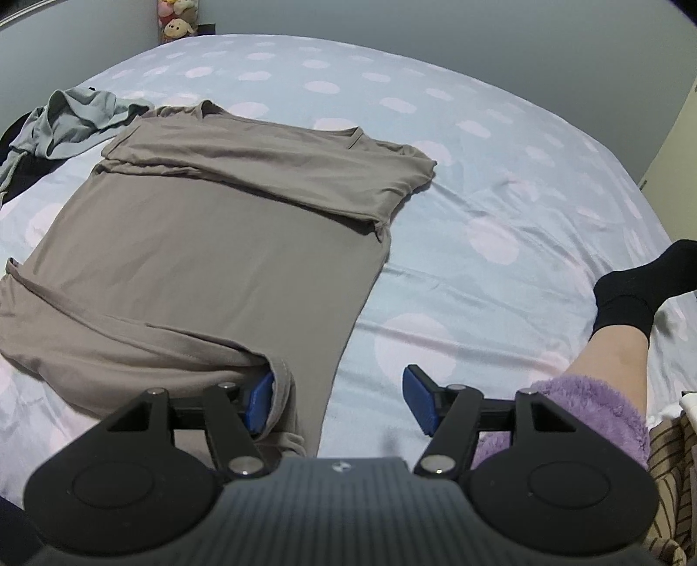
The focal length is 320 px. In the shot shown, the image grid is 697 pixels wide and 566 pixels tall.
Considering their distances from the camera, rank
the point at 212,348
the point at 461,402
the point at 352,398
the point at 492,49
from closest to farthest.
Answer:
the point at 461,402 → the point at 212,348 → the point at 352,398 → the point at 492,49

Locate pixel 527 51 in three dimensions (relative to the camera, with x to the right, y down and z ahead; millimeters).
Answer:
(943, -1254, 1128)

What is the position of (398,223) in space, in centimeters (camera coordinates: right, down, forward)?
(5.8, -7.6, 34.1)

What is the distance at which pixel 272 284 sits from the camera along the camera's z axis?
0.898 feet

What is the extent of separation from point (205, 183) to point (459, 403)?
35.5cm

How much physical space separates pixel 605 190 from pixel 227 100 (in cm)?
80.8

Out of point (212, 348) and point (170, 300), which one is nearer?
point (212, 348)

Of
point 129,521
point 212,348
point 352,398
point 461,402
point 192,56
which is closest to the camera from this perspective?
point 129,521

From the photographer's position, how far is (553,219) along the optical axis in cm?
39.9

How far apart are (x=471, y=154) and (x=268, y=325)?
0.425m

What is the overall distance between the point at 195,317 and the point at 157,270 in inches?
2.65

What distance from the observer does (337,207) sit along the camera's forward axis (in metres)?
0.321

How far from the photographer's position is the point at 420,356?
0.841 feet

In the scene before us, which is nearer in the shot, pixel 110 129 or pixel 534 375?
pixel 534 375

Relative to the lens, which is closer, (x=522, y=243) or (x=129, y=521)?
(x=129, y=521)

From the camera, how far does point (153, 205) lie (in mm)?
308

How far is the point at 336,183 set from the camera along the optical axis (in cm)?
34.3

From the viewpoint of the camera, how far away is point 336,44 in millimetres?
853

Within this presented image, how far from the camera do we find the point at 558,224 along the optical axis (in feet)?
1.292

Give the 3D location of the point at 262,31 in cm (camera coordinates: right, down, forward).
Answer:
(-49.2, -156.3, 142.2)

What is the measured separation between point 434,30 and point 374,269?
1.668 meters

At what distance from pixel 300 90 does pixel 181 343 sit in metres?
0.546

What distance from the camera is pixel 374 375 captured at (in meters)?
0.242
